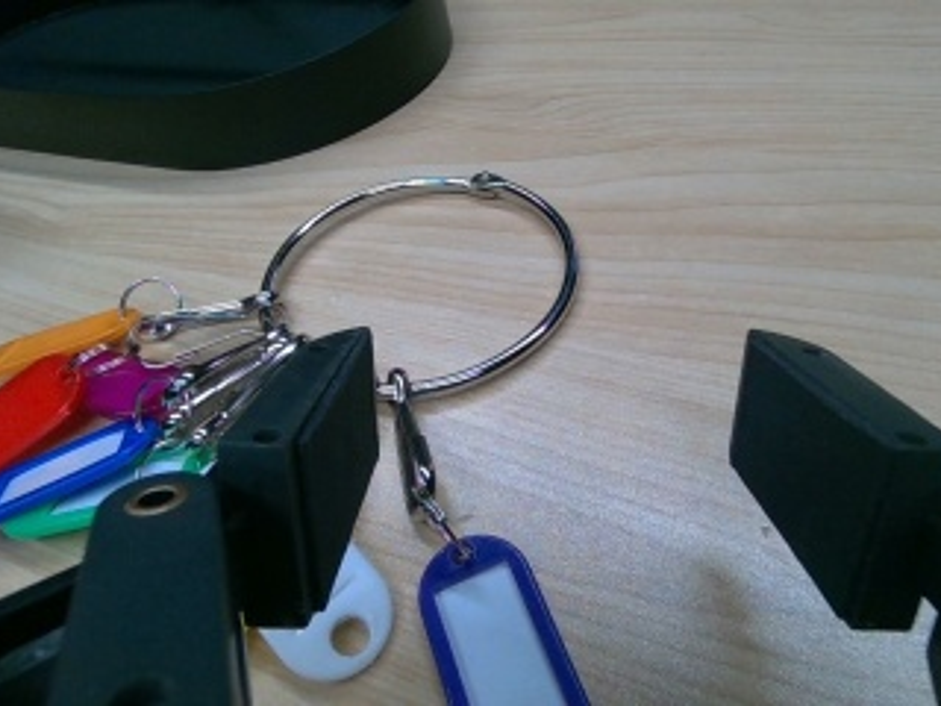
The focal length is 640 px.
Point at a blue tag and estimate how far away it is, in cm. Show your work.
Location: (498, 651)
Opposite edges: (434, 649), (547, 613)
Apparent size = √((547 - 434)² + (649 - 613)²) = 119 px
Actual size ≈ 2.0 cm
Depth = focal length · actual size / apparent size = 640 · 2.0 / 119 = 10.8 cm
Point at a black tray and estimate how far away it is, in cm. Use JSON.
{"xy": [169, 98], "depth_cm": 21.2}
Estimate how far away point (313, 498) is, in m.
0.071
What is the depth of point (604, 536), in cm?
12.3
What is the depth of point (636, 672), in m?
0.107
